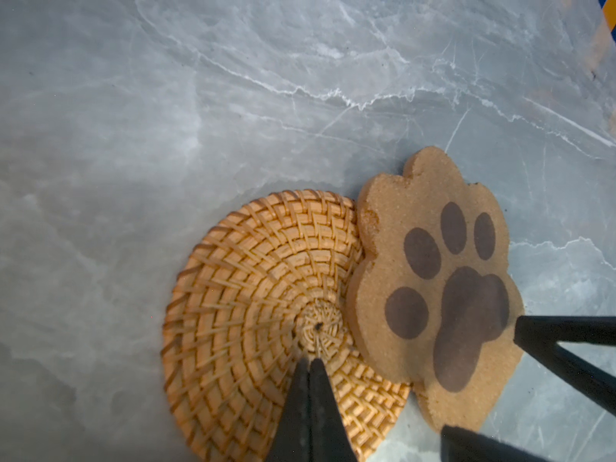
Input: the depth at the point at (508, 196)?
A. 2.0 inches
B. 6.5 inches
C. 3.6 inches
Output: B
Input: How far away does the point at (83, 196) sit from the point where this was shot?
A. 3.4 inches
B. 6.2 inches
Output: A
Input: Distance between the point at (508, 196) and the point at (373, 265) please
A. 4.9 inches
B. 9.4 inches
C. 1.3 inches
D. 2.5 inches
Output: A
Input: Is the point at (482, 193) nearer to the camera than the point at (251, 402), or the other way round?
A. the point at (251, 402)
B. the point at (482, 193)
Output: A
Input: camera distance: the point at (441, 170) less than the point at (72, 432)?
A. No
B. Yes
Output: A
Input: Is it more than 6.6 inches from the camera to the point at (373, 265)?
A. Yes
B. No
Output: B
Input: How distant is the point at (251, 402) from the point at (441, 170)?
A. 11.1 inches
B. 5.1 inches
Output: B
